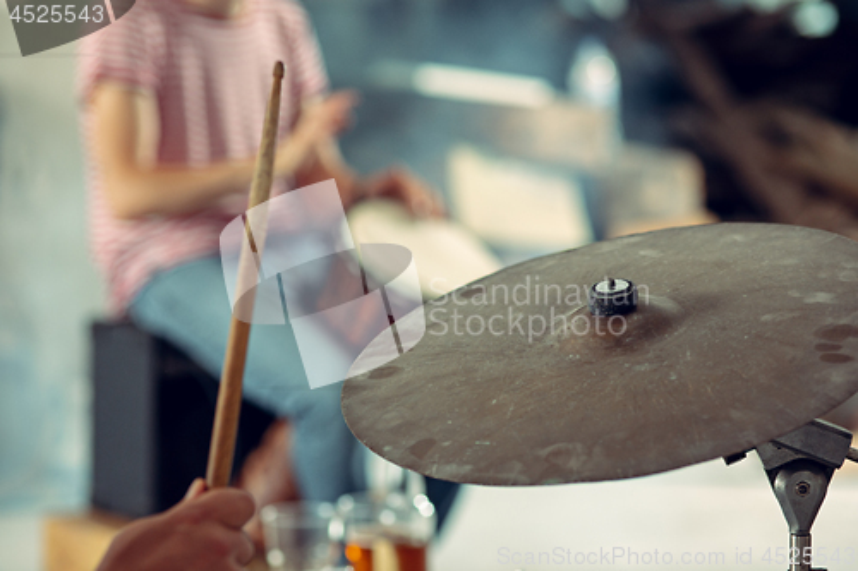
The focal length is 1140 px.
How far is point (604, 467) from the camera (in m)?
0.68
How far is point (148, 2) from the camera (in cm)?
128.8
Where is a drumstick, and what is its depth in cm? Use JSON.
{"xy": [241, 326], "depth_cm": 81.4}
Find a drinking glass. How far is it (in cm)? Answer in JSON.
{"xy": [299, 535], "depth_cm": 107.3}
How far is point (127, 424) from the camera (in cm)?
131.6
